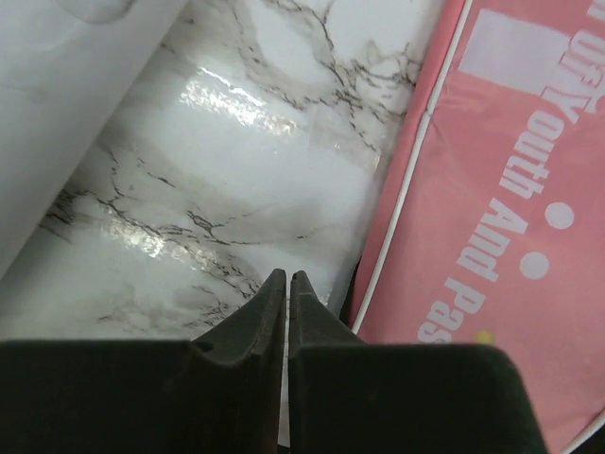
camera to the spot at pixel (399, 204) distance pls
(in cm) No need to be exact. Digits only.
17
Report the point-to-point distance between the spot at pixel (276, 109) and the spot at pixel (96, 363). (in cm) No need to be exact. Digits only.
16
Which is nearest the camera out of the spot at pixel (96, 363) and the spot at pixel (368, 53)?
spot at pixel (96, 363)
How far away from the viewer does the spot at pixel (216, 134) sit in cm? No need to be exact. Digits only.
17
How far away from the viewer does the spot at pixel (440, 40) sit in cm? No need to be exact. Digits only.
17
Range to the spot at pixel (504, 118) in cm? No need to be exact. Digits only.
16
From the camera, how far is the spot at pixel (276, 109) in cm? No need to be exact. Digits only.
17
